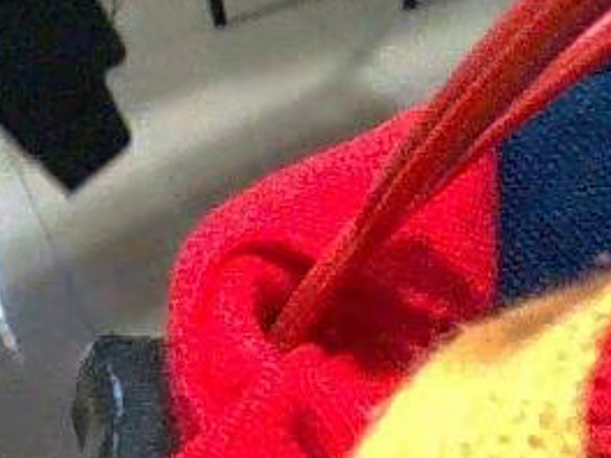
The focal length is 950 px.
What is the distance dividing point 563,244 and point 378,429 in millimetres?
41

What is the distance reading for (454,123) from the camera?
6.7 cm

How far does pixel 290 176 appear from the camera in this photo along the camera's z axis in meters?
0.091

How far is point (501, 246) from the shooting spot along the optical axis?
9.4 cm

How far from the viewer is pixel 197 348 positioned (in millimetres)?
75

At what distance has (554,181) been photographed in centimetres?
9.9

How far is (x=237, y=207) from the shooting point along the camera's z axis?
0.290 ft

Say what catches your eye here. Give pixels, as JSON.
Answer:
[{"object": "red hanger", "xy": [519, 54]}]

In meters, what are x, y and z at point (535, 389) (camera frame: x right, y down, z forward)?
(0.012, 0.009, 0.053)

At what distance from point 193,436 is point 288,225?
2.2 centimetres

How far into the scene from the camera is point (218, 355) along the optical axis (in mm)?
74

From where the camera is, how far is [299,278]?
3.27 inches

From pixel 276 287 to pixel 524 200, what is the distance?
30 millimetres

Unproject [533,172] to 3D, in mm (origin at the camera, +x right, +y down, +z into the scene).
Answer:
(22, -5, 99)
